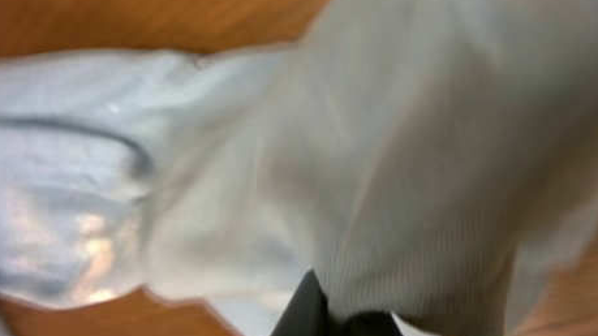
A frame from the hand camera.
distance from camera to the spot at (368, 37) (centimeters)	18
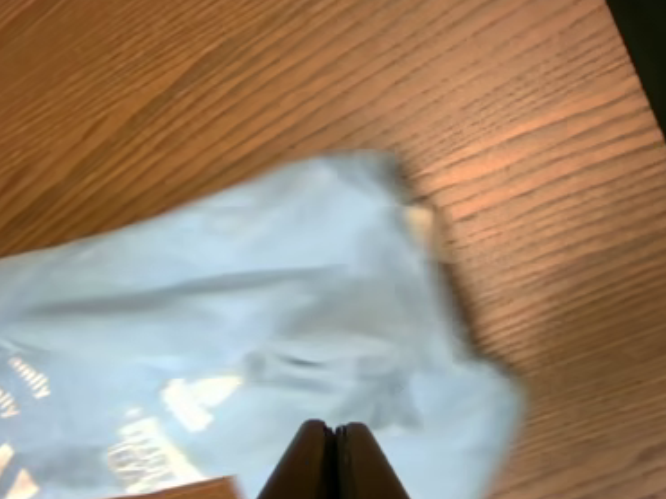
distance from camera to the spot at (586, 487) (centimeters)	29
